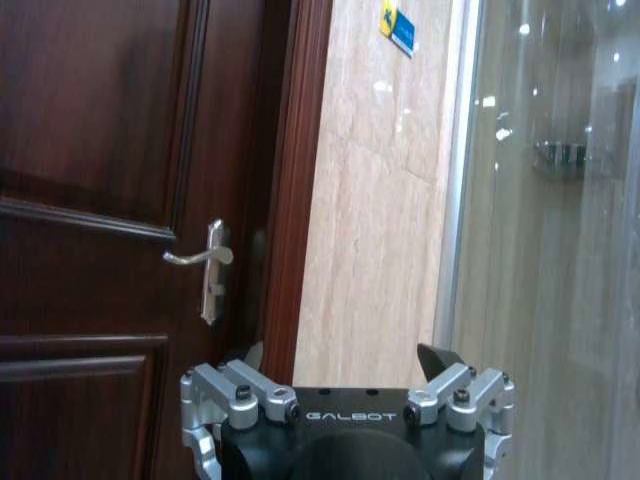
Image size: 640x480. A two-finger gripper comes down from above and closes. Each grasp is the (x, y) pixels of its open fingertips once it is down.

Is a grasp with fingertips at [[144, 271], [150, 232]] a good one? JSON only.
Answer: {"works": false, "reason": "misses"}

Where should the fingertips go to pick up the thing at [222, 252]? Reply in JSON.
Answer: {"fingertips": [[195, 242], [195, 268]]}

